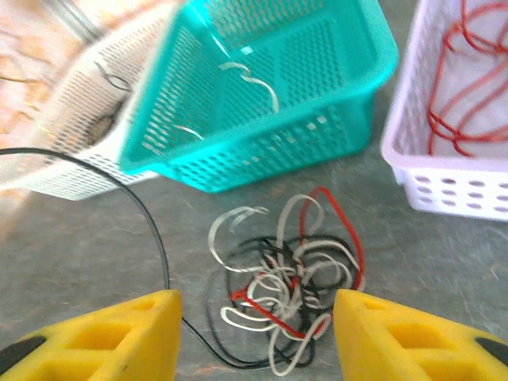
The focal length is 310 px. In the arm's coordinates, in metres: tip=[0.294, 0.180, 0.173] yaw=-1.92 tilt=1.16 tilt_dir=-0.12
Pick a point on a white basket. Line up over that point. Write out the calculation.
White basket: at (450, 186)
Where the gripper would land: (370, 369)
Offset right in the picture ≈ 0.080 m
Offset up in the picture ≈ 0.093 m
Picture right, in the arm's axes = (cos(yaw), sin(yaw)) = (cos(-1.92), sin(-1.92)) = (-0.342, -0.940)
Picture up, in the arm's axes = (-sin(yaw), cos(yaw)) = (0.940, -0.342)
Move = offset right × picture right + offset up × picture up = 0.080 × (-0.342, -0.940) + 0.093 × (0.940, -0.342) = (0.060, -0.107) m
Target = tip + move = (0.294, 0.180) + (0.060, -0.107) = (0.354, 0.073) m
Distance to move = √(0.060² + (-0.107)²) = 0.123 m
Lined up before moving (within 0.02 m)? 0.123 ≥ 0.02, so no
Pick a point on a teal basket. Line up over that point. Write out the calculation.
Teal basket: at (194, 97)
Where the gripper would land: (370, 369)
Offset right in the picture ≈ -0.157 m
Offset up in the picture ≈ 0.332 m
Picture right, in the arm's axes = (cos(yaw), sin(yaw)) = (cos(-1.92), sin(-1.92)) = (-0.342, -0.940)
Picture up, in the arm's axes = (-sin(yaw), cos(yaw)) = (0.940, -0.342)
Move = offset right × picture right + offset up × picture up = -0.157 × (-0.342, -0.940) + 0.332 × (0.940, -0.342) = (0.366, 0.034) m
Target = tip + move = (0.294, 0.180) + (0.366, 0.034) = (0.660, 0.214) m
Distance to move = √(0.366² + 0.034²) = 0.368 m
Lined up before moving (within 0.02 m)? 0.368 ≥ 0.02, so no
